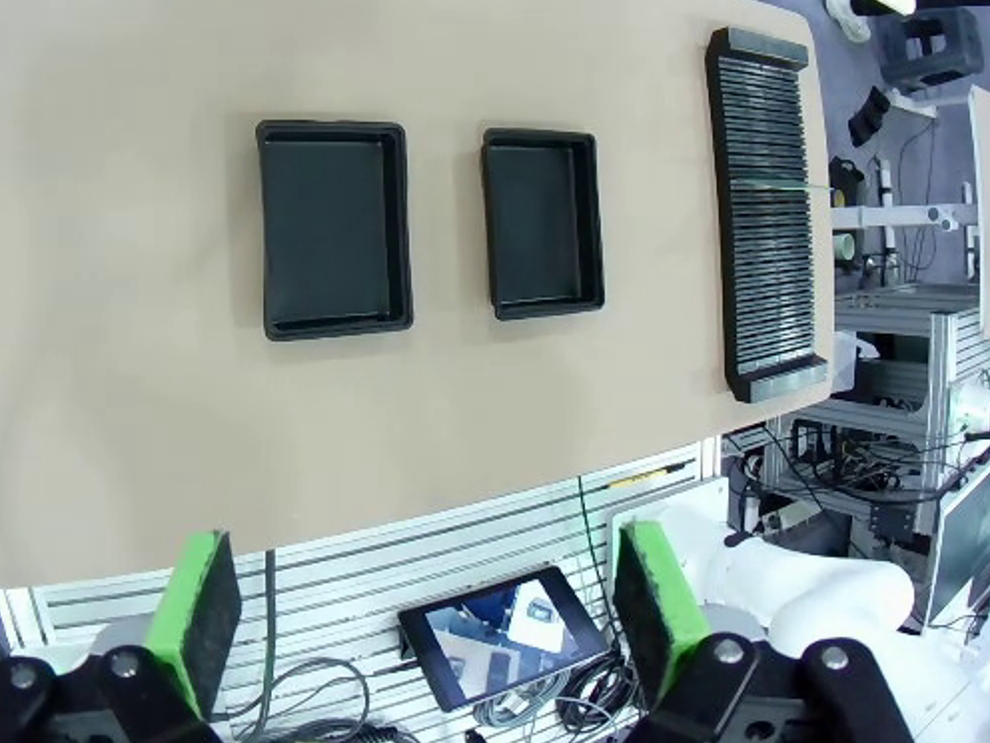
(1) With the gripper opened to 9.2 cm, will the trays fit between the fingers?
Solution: No
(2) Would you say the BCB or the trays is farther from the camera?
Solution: The BCB
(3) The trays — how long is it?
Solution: 19.1 cm
